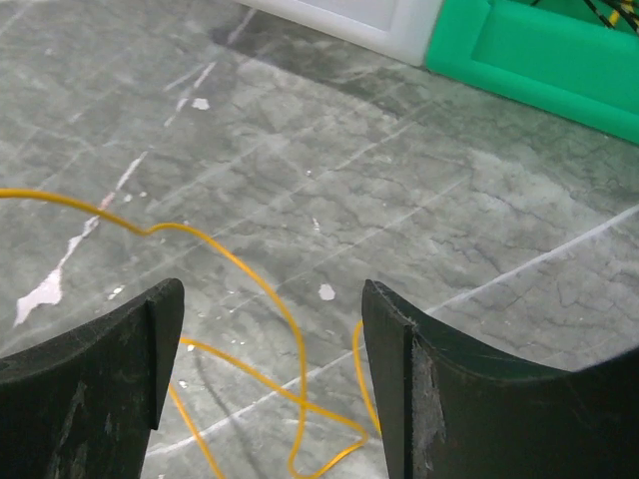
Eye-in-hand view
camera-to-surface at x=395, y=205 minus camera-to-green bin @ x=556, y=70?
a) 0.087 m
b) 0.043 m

b

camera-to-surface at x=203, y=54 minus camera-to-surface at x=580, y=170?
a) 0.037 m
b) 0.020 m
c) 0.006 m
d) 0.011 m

a

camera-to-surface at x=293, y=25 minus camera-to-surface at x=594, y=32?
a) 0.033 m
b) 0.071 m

b

